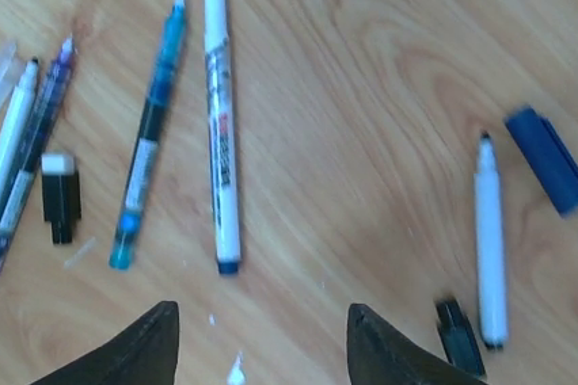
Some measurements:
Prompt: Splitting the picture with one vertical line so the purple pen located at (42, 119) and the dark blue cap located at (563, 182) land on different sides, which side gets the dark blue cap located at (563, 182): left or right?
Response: Right

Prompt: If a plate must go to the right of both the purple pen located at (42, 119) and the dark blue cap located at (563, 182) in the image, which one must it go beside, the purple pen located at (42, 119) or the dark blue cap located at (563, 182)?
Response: The dark blue cap

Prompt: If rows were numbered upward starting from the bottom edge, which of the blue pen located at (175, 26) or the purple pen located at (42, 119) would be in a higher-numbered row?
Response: The blue pen

